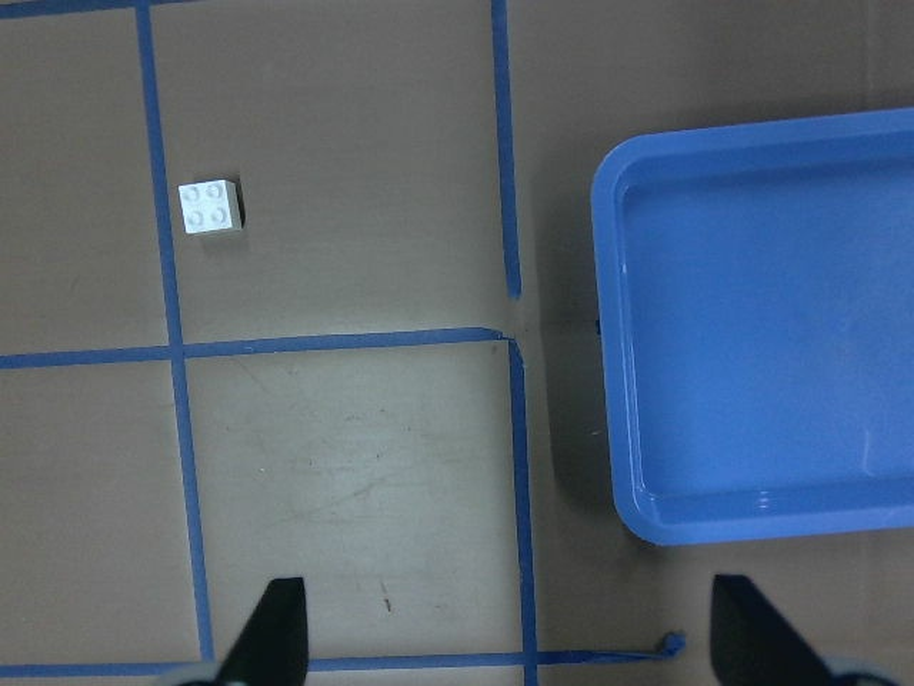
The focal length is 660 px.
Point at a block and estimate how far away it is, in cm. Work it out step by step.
Position in the image: (210, 200)
Endpoints: (181, 211), (238, 203)
Span in the image = √((238 - 181)² + (211 - 203)²) = 58 px
True span ≈ 3.7 cm
Depth = focal length × true span / span in the image = 660 × 3.7 / 58 = 42.1 cm
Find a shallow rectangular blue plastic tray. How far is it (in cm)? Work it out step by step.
Position in the image: (757, 242)
Endpoints: (750, 124), (779, 537)
Span in the image = √((779 - 750)² + (537 - 124)²) = 414 px
True span ≈ 26.5 cm
Depth = focal length × true span / span in the image = 660 × 26.5 / 414 = 42.2 cm
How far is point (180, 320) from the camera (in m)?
0.470
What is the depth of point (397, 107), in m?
0.448
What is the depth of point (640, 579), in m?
0.476
